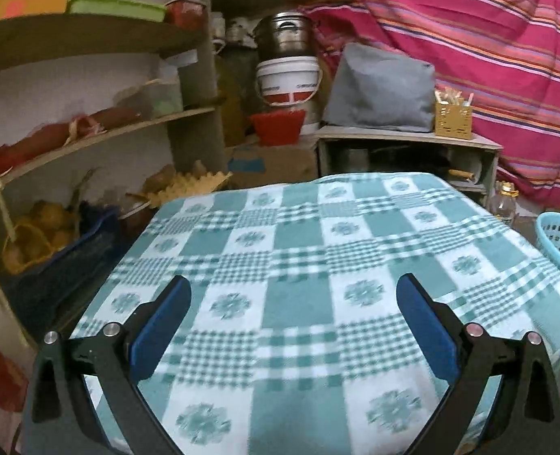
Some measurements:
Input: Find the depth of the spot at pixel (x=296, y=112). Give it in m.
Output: 0.872
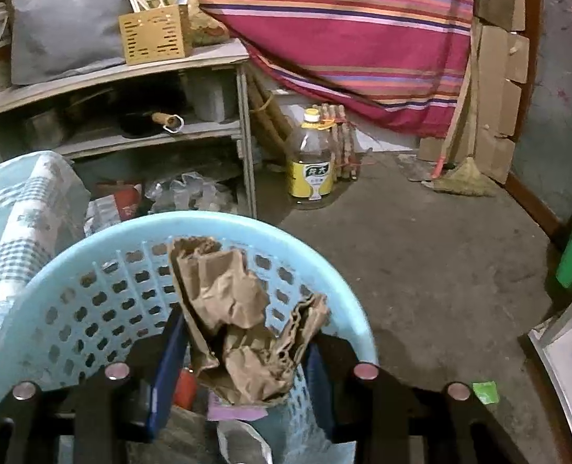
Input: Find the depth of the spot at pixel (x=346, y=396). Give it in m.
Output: 0.074
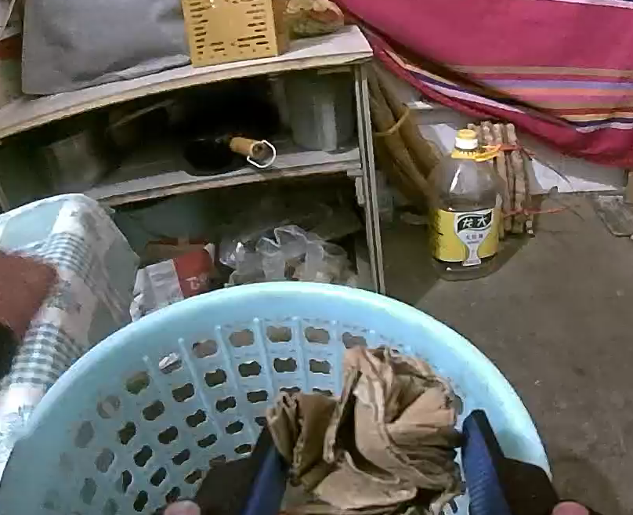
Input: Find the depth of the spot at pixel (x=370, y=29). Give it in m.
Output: 0.986
